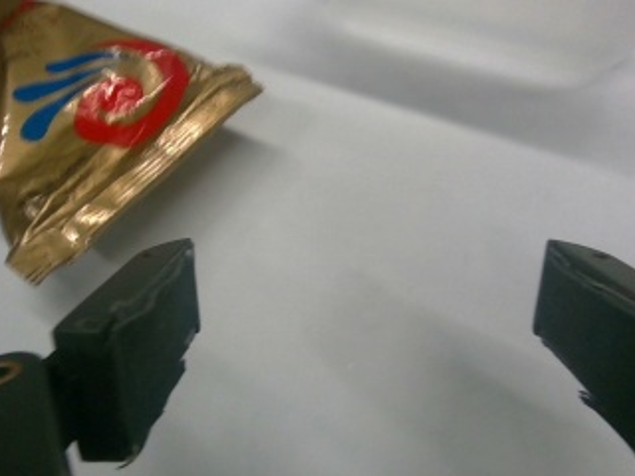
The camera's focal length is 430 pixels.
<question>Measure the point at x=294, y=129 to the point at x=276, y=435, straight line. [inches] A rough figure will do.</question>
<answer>It's about 5 in.</answer>
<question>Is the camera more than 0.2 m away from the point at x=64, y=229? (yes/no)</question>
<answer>No.</answer>
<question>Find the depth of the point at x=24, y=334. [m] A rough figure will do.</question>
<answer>Roughly 0.15 m from the viewpoint.</answer>
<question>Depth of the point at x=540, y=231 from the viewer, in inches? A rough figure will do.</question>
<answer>It's about 6 in away.</answer>
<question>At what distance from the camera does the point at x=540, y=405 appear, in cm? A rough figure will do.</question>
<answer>That's 12 cm.</answer>
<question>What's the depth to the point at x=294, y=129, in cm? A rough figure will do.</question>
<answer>Looks like 18 cm.</answer>
